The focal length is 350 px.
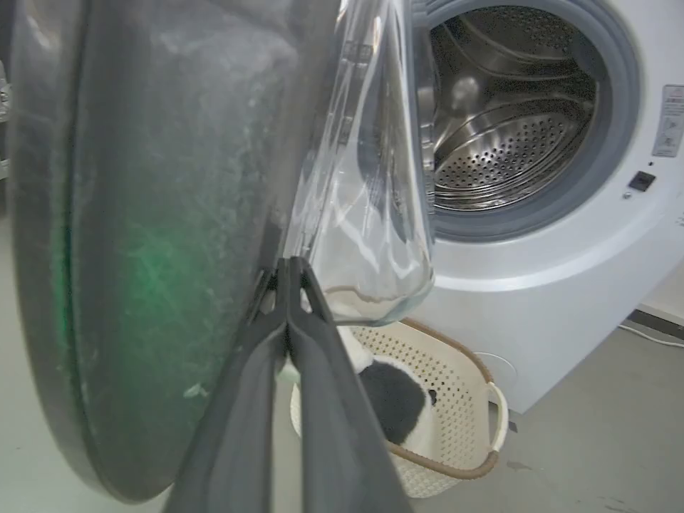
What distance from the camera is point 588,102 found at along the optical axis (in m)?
0.463

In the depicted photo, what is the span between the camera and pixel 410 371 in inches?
22.60

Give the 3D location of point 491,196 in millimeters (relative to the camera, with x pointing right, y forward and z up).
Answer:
(215, 533, 88)

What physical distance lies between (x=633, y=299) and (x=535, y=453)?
1.122ft

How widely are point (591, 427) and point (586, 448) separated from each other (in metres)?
0.065

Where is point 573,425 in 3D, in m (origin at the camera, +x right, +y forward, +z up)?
(0.464, 0.752, -0.341)

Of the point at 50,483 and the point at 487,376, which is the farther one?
the point at 487,376

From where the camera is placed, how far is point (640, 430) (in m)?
0.786

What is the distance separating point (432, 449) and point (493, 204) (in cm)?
40.6

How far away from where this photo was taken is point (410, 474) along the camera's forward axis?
1.510 ft

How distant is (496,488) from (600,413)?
1.168ft

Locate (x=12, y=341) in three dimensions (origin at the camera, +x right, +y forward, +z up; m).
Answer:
(-0.590, 0.543, -0.155)

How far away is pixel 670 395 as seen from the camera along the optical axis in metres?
0.901

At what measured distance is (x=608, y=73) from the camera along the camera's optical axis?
410 mm

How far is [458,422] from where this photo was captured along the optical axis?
0.590m

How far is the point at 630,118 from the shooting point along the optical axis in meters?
0.428

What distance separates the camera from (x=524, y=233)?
53.2 cm

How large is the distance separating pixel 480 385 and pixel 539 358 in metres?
0.116

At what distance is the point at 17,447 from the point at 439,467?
58.1 cm

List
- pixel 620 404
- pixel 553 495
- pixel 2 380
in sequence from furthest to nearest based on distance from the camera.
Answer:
pixel 620 404 → pixel 553 495 → pixel 2 380

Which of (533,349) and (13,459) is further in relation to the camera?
(533,349)

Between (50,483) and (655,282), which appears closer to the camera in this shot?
(50,483)

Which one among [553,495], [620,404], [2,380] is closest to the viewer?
[2,380]
